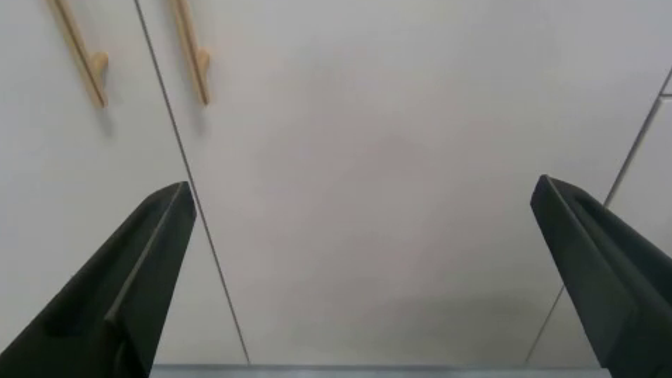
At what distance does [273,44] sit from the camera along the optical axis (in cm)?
29.0

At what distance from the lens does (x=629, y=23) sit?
28.5 centimetres

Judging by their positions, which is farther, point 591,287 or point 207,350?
point 207,350

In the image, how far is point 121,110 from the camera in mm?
321

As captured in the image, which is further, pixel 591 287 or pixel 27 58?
pixel 27 58

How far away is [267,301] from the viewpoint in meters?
0.48

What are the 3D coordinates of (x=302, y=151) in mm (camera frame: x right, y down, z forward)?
(-25, -28, 348)

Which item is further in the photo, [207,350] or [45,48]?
[207,350]

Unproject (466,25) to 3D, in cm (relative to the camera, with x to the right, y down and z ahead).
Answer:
(7.9, -9.9, 28.4)

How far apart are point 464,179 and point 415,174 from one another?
0.133 feet

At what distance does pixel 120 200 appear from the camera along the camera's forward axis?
1.248 ft

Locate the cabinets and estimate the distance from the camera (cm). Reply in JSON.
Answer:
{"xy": [418, 139], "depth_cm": 34.2}

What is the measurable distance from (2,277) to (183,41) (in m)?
0.34

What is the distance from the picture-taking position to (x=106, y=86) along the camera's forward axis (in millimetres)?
308

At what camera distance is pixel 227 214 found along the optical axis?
1.291 ft

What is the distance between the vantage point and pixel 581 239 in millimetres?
104

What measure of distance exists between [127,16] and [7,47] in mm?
83

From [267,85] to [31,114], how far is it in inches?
6.73
